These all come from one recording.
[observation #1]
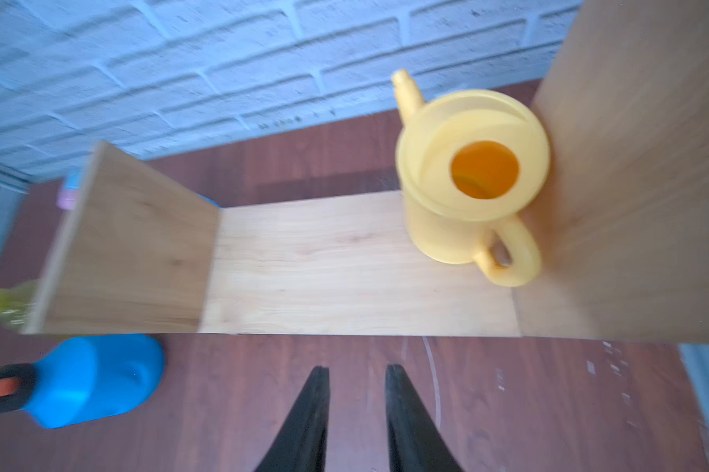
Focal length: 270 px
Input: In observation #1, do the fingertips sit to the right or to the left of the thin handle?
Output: left
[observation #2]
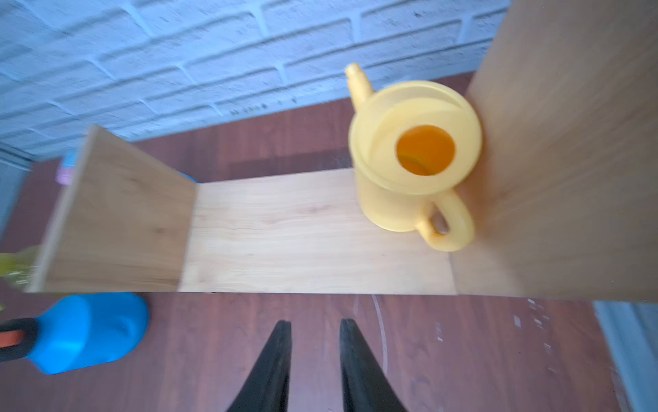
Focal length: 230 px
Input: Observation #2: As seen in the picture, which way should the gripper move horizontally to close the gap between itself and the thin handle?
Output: right
